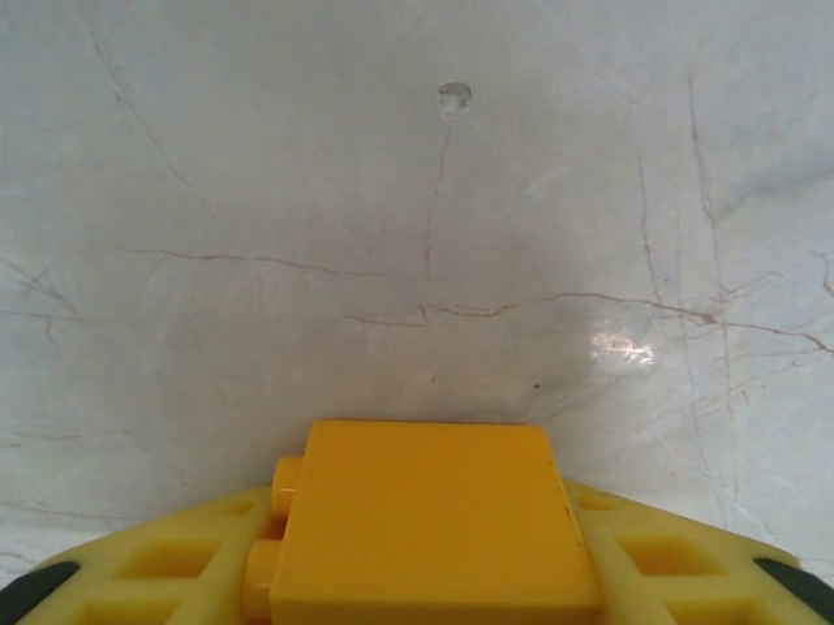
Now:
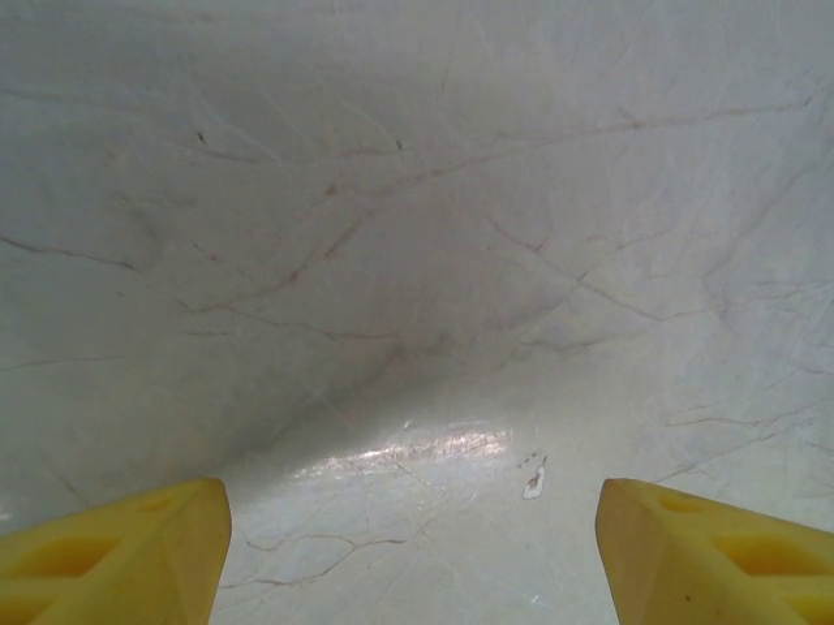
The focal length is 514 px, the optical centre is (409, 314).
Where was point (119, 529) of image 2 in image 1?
on the gripper
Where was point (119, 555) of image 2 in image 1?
on the gripper
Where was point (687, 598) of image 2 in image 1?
on the gripper
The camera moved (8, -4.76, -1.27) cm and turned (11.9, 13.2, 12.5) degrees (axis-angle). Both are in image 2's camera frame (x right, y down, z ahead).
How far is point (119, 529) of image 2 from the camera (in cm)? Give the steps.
Match in image 1: it moves with the camera, so can't triangulate
Estimated depth ~ 7.0 cm
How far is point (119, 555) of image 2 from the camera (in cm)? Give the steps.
Match in image 1: it moves with the camera, so can't triangulate
Estimated depth ~ 6.4 cm
